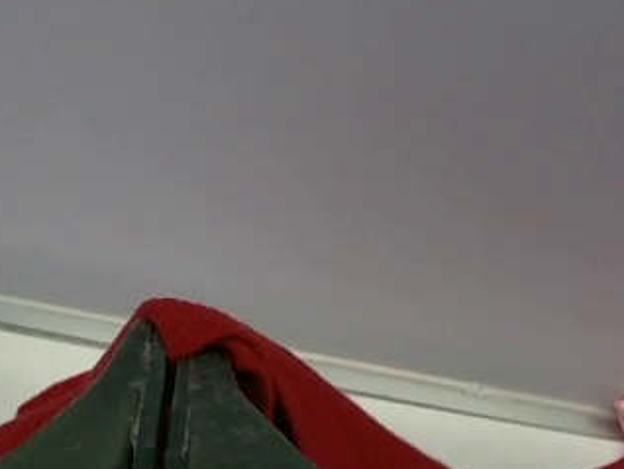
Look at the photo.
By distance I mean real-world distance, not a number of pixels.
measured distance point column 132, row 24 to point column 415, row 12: 17.5 cm
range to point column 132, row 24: 48.3 cm
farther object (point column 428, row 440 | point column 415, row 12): Point column 428, row 440
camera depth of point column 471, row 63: 49.6 cm
